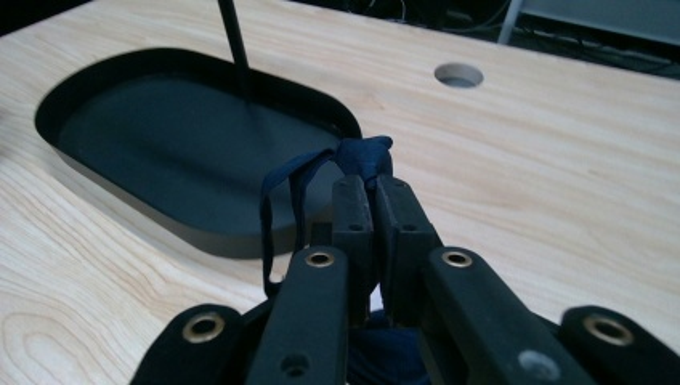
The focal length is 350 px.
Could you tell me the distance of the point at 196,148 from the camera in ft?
0.953

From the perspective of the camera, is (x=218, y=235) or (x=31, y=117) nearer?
(x=218, y=235)

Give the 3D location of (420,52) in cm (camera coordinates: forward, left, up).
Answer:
(38.9, -9.1, 15.7)

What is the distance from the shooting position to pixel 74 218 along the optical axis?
249 millimetres

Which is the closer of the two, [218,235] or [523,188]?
[218,235]

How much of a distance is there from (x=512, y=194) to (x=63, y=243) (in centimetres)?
31.5

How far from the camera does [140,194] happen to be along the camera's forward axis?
0.259 m

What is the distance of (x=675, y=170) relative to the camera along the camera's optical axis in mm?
262

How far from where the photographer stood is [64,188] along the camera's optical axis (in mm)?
270

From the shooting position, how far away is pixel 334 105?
28.3cm

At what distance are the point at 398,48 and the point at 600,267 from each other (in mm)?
292

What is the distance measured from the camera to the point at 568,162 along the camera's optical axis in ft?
0.889

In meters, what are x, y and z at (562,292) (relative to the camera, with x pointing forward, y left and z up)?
(0.203, -0.130, -0.059)

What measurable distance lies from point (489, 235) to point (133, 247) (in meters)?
0.237

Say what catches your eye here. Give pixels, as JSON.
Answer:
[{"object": "dark blue strap", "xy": [300, 186]}]

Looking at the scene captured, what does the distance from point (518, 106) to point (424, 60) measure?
0.372ft

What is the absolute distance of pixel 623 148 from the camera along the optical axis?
28.0cm

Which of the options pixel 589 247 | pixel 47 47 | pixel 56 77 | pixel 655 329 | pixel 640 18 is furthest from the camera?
pixel 640 18
